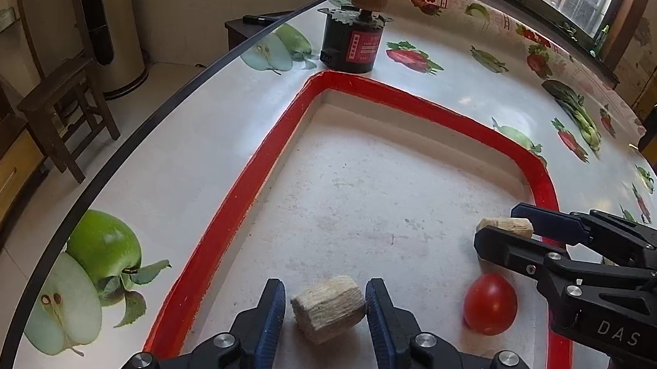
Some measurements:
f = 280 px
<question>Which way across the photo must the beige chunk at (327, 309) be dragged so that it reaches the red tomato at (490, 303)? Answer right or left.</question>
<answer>Right</answer>
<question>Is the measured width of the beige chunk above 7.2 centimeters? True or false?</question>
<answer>False</answer>
